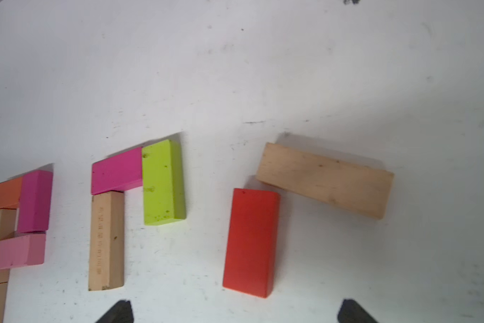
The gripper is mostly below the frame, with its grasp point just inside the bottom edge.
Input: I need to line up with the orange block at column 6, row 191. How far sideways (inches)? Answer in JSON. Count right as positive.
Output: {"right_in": -10.4}
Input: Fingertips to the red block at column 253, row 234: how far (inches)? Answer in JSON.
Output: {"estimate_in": 2.4}
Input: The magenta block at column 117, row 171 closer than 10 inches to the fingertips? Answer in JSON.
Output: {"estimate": true}
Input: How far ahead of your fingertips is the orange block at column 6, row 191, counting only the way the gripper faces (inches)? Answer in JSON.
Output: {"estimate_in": 6.8}
